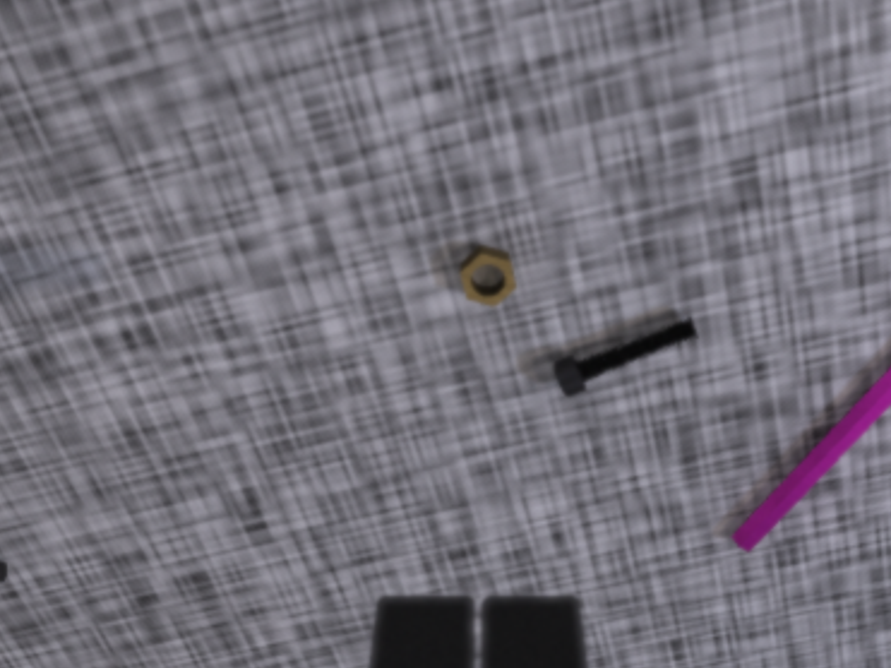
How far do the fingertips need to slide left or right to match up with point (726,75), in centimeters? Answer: About 4.4 centimeters right, I think.
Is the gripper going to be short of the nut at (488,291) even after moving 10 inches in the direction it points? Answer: No.
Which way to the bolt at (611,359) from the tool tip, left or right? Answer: Confirmed: right.
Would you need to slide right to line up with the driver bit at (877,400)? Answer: Yes.
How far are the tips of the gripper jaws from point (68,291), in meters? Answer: Approximately 0.132 meters.
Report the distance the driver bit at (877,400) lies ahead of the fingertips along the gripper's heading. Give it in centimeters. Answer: Around 10.5 centimeters to go.
